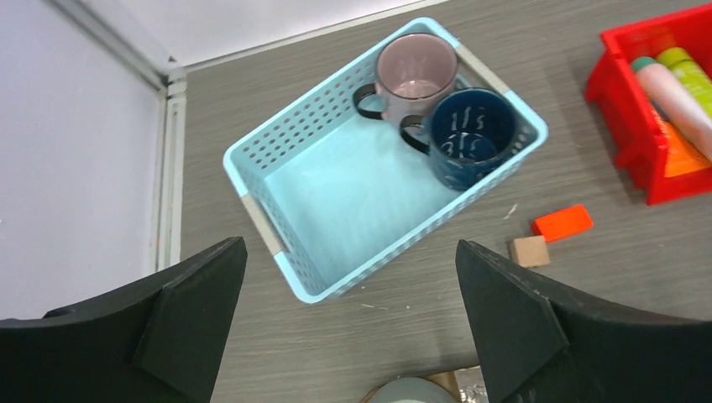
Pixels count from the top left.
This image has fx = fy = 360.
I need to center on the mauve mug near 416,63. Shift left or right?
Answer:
Right
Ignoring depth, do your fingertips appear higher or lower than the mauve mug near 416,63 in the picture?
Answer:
Lower
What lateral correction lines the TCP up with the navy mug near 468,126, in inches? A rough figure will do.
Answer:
5 in to the right
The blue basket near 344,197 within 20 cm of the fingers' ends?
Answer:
No
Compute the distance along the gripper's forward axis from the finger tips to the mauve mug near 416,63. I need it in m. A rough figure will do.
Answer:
0.31 m
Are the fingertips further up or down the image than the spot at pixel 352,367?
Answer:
Up
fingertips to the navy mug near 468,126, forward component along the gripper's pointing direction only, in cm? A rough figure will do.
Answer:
26 cm
